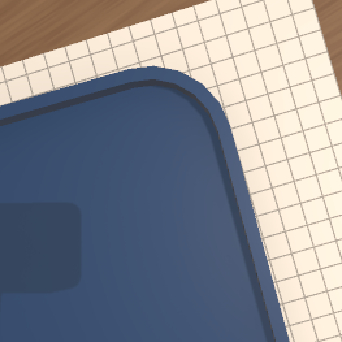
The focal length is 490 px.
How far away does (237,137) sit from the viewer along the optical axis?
8.09 inches

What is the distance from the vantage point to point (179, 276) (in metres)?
0.200

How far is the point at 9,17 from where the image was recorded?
0.219m

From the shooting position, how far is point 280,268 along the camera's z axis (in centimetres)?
19.9

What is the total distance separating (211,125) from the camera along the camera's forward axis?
204mm
